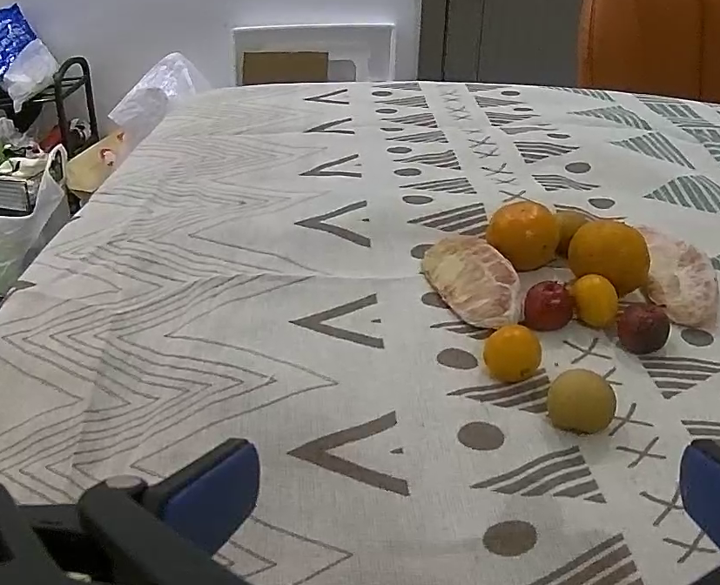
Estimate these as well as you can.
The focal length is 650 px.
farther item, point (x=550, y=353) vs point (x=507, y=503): Point (x=550, y=353)
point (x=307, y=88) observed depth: 24.4 inches
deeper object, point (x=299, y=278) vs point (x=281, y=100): Point (x=281, y=100)
